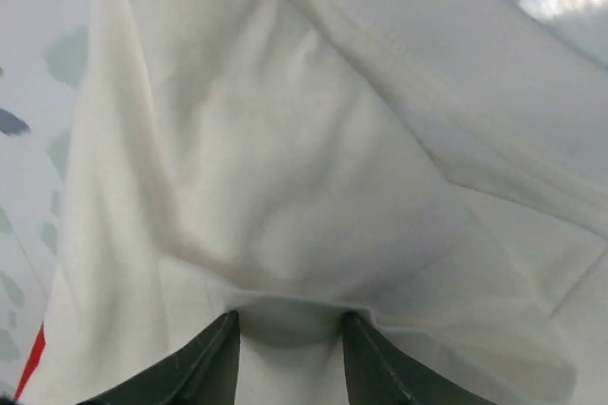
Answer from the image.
Prompt: how far ahead along the gripper direction is the cloth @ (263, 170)
[centimetres] Return JSON.
Response: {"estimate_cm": 2.4}

Prompt: am I lined up on the cloth to within 3.1 cm
Return JSON.
Response: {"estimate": false}

